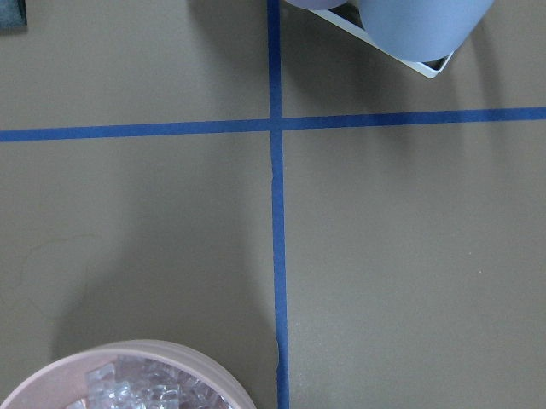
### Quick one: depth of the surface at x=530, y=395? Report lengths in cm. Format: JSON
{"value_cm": 32.2}

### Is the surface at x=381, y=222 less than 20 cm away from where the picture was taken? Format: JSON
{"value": false}

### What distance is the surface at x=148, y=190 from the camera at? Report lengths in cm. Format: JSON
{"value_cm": 34.1}

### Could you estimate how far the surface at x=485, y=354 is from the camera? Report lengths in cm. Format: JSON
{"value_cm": 32.4}

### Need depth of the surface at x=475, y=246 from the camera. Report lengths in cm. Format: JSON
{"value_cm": 32.3}

